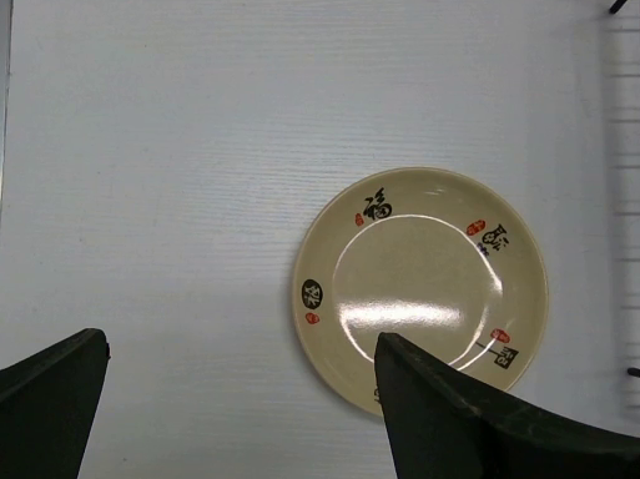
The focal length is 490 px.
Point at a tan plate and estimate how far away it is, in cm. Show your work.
Pixel: (421, 255)
Endpoints: (293, 310), (542, 261)
Span in the image = √((542 - 293)² + (310 - 261)²) = 254 px
True span ≈ 15.1 cm
Depth = focal length × true span / span in the image = 490 × 15.1 / 254 = 29.1 cm
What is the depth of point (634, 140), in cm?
30.8
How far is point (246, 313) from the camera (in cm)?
30.4
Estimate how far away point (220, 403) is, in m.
0.300
